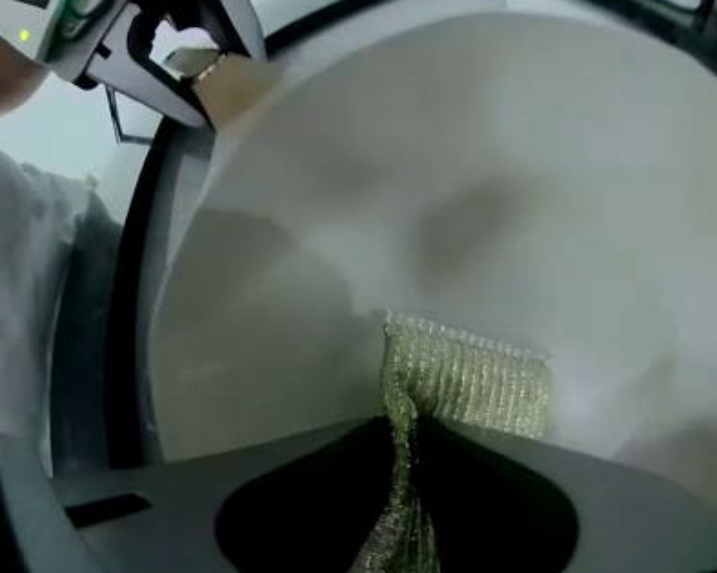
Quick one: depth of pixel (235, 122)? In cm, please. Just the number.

13.1

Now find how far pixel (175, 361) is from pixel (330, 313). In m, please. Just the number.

0.078

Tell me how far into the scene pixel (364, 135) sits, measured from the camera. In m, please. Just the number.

0.140

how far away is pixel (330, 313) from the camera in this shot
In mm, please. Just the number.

152

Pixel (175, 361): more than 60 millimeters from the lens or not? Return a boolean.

True

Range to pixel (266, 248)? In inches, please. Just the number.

5.5

